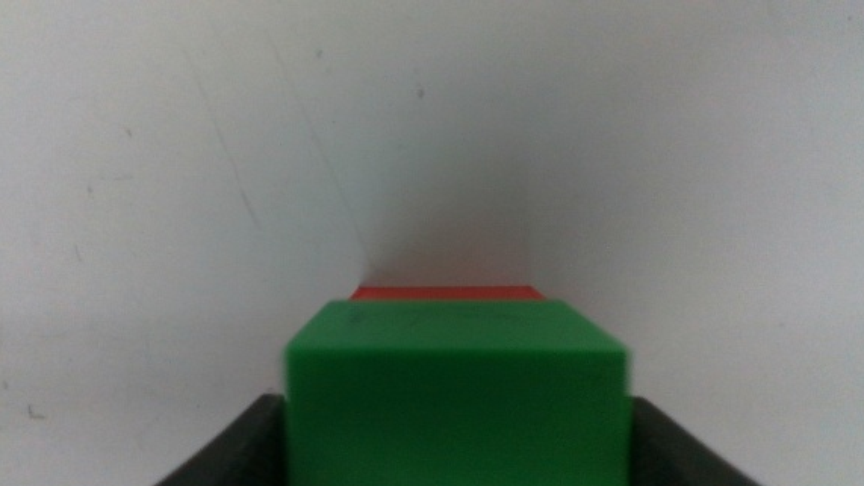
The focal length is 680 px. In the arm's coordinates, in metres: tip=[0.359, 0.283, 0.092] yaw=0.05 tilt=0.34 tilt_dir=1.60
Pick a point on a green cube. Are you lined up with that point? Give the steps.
Green cube: at (460, 401)
Spot straight below the gripper: (440, 460)
Offset right in the picture ≈ 0.003 m
Offset up in the picture ≈ 0.013 m
Picture right, in the arm's axes = (cos(yaw), sin(yaw)) = (cos(0.05), sin(0.05)) = (0.999, 0.050)
Picture up, in the arm's axes = (-sin(yaw), cos(yaw)) = (-0.050, 0.999)
Move = offset right × picture right + offset up × picture up = 0.003 × (0.999, 0.050) + 0.013 × (-0.050, 0.999) = (0.002, 0.013) m
Goal = tip + move = (0.359, 0.283) + (0.002, 0.013) = (0.361, 0.296) m
Distance to move = √(0.002² + 0.013²) = 0.013 m
Lined up (within 0.02 m)? 0.013 < 0.02, so yes
